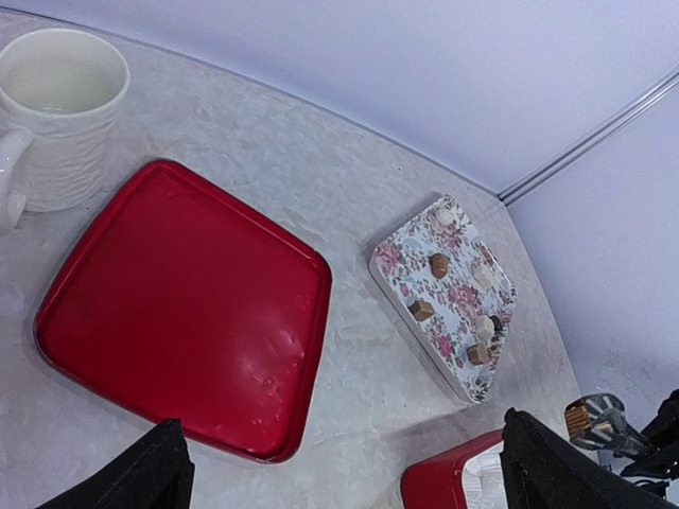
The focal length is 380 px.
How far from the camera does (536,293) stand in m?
0.72

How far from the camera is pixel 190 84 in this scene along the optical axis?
13.66 inches

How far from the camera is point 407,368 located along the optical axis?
353mm

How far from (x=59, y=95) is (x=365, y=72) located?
0.41 m

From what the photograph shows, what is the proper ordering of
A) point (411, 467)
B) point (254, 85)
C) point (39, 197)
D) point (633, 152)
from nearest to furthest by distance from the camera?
point (39, 197), point (411, 467), point (254, 85), point (633, 152)

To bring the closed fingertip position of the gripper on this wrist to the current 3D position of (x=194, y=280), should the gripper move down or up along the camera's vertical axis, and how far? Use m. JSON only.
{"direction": "up", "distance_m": 0.033}

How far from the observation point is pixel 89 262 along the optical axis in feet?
0.67

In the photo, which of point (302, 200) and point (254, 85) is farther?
point (254, 85)

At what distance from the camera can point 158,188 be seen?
10.51 inches

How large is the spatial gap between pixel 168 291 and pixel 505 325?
46.3 centimetres

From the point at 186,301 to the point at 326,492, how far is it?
0.17m

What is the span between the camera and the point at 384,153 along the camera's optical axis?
1.810ft

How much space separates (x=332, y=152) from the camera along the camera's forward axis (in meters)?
0.46

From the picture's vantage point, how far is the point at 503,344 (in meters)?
0.51

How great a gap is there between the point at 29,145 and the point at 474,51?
0.57 m

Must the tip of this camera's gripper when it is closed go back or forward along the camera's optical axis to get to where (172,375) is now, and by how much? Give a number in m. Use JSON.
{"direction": "forward", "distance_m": 0.115}

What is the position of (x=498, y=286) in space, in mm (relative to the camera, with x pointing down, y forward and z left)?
(52, 583, -261)

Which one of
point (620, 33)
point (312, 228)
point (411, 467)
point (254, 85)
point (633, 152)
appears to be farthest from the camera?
point (633, 152)

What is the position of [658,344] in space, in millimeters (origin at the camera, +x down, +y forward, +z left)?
(192, 589, -686)

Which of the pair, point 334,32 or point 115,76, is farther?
point 334,32

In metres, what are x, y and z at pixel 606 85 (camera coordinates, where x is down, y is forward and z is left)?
(-0.363, 0.602, -0.568)

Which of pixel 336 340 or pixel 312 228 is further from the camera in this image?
pixel 312 228

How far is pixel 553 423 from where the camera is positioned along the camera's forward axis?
1.675 ft

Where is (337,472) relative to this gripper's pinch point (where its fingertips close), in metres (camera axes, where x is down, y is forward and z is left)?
(0.111, 0.154, 0.003)

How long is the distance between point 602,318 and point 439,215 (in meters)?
0.51

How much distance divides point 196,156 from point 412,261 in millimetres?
271

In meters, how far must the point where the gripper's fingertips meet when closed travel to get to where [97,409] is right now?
0.16
